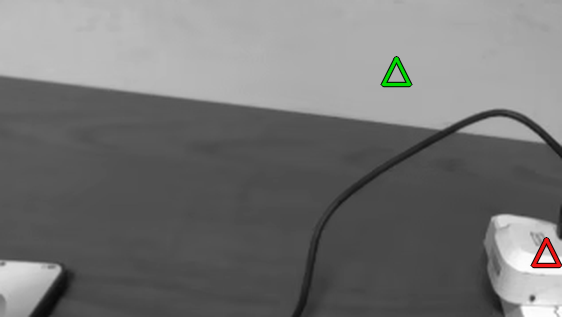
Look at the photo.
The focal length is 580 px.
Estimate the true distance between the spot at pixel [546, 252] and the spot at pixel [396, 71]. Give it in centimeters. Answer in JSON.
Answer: {"estimate_cm": 30.7}
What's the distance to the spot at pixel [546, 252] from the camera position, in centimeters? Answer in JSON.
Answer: {"estimate_cm": 30.3}
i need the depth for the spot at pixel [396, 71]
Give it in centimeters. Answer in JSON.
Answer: {"estimate_cm": 57.5}
